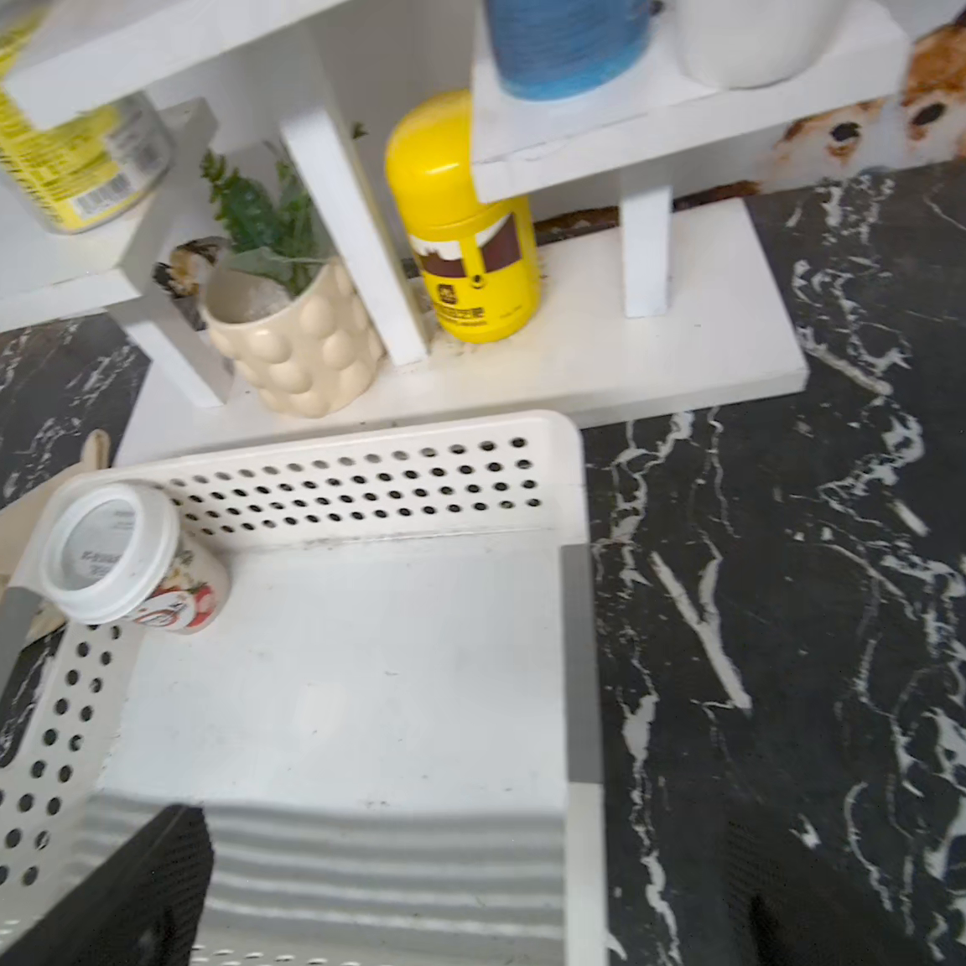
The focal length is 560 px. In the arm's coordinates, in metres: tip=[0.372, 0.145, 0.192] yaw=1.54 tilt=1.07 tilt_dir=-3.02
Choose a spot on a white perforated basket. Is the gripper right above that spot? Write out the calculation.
White perforated basket: pixel (363, 672)
Going straight down, the gripper lands at: (578, 882)
Error right in the image ≈ -0.105 m
Error up in the image ≈ 0.091 m
Image right, in the arm's axes = (cos(yaw), sin(yaw)) = (cos(1.54), sin(1.54)) = (0.031, 1.000)
Image up, in the arm's axes = (-sin(yaw), cos(yaw)) = (-1.000, 0.031)
Move = error right × image right + error up × image up = -0.105 × (0.031, 1.000) + 0.091 × (-1.000, 0.031) = (-0.094, -0.102) m
Target = tip + move = (0.372, 0.145) + (-0.094, -0.102) = (0.278, 0.043) m
Distance to move = √((-0.094)² + (-0.102)²) = 0.139 m
Lined up (within 0.02 m)? 0.139 ≥ 0.02, so no
